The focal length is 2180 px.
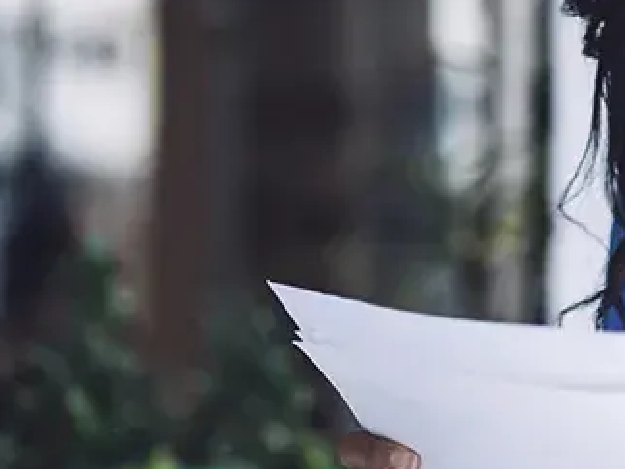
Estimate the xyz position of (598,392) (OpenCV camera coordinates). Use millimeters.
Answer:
(123, 68, 933)

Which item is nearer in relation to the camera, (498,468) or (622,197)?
(498,468)

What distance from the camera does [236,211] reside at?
5157 millimetres

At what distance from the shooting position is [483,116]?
436 centimetres

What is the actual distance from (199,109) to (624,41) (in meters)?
3.41

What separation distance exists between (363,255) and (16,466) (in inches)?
54.1

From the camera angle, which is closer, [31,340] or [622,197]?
[622,197]

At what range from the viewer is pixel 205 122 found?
509cm

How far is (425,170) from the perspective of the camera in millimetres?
4619

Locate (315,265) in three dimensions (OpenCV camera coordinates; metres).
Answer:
(0.01, 0.07, 5.02)

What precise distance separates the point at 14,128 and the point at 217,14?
2.13 feet

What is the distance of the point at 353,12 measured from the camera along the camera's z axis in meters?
4.95

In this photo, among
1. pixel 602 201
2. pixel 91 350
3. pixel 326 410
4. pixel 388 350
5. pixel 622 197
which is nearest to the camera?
pixel 388 350

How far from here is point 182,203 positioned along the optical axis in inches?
200

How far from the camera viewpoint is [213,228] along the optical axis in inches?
202

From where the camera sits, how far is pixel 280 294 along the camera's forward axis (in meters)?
1.07

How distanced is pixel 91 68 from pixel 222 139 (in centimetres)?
40

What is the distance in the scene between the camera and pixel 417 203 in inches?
183

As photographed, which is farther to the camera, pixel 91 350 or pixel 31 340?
pixel 31 340

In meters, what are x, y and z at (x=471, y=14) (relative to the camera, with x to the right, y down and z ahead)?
(0.31, -0.43, 4.27)

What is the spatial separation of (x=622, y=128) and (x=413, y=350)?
0.76 metres

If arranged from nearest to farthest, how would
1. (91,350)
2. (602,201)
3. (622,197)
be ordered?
(622,197), (602,201), (91,350)

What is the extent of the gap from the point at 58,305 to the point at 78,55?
0.57 meters
